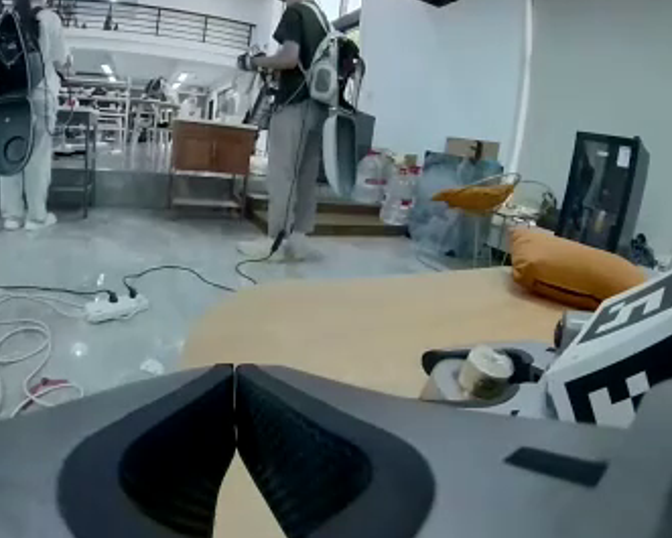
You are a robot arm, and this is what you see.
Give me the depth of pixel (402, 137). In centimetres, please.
around 341.3 centimetres

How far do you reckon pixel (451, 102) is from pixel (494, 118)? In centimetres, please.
around 49.9 centimetres

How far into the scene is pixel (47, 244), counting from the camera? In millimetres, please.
around 1086 millimetres

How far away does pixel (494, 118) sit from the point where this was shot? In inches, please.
around 101.5 inches

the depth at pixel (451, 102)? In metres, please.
around 2.864 metres

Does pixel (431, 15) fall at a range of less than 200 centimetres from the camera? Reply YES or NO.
NO

